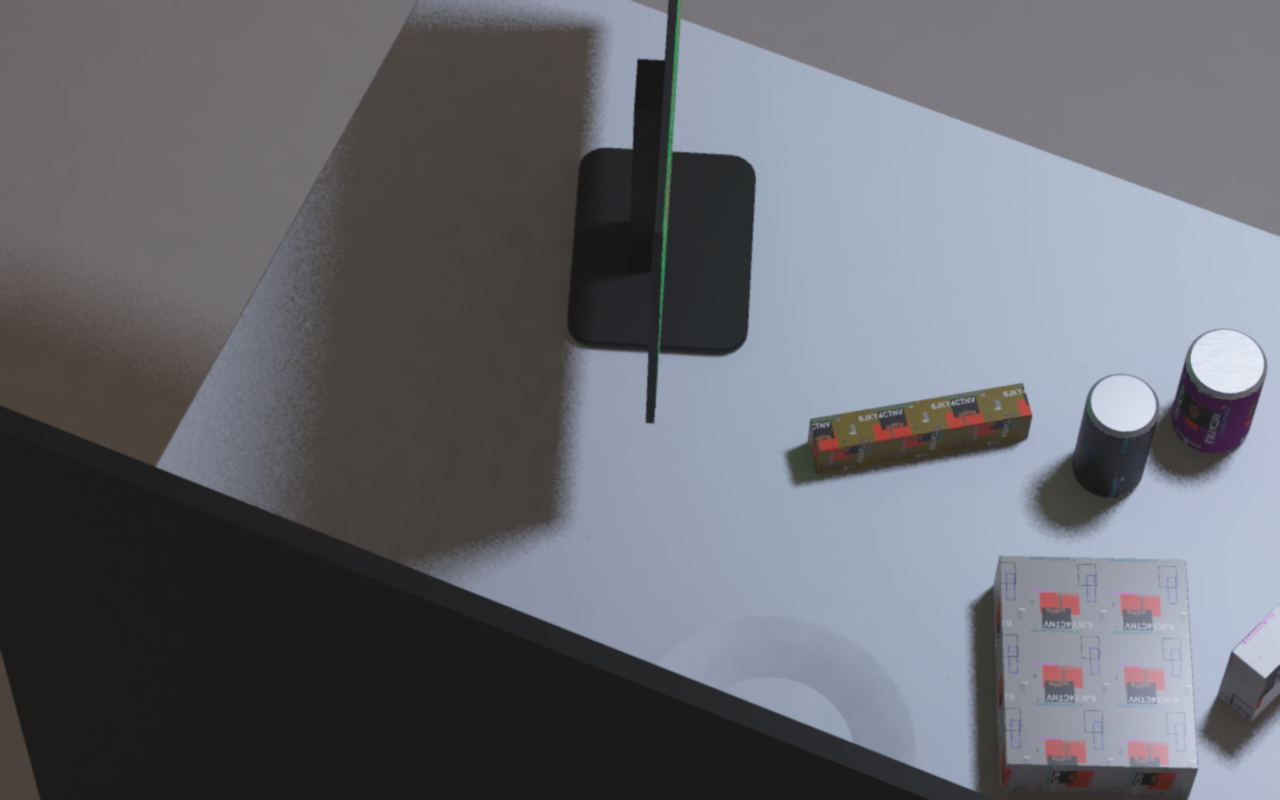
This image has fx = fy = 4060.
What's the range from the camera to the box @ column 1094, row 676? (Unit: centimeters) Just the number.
357
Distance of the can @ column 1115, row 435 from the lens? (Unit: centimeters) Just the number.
363
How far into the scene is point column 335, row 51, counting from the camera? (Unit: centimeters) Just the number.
496
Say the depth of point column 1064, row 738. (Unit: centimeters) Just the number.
354
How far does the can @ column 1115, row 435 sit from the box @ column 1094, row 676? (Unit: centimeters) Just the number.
22
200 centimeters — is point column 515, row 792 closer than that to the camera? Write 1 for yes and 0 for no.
0
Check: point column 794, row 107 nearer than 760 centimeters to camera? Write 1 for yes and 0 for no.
1
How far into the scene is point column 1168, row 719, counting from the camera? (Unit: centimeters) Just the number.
355
